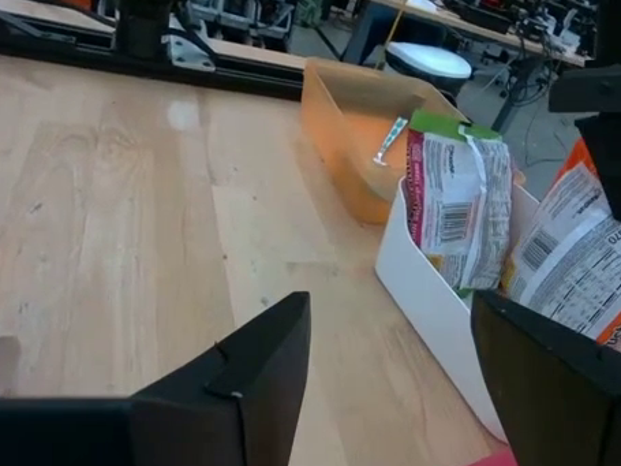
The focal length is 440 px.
Now determine: the green-topped packet seen at [457, 204] or the spot at [354, 424], which is farther from the camera?
=> The green-topped packet seen at [457, 204]
What distance is the spot at [242, 156] from the camera at? (Unit: inches)
=> 17.8 inches
Which one is more in the foreground, the spot at [365, 437] or the spot at [279, 94]?
=> The spot at [365, 437]
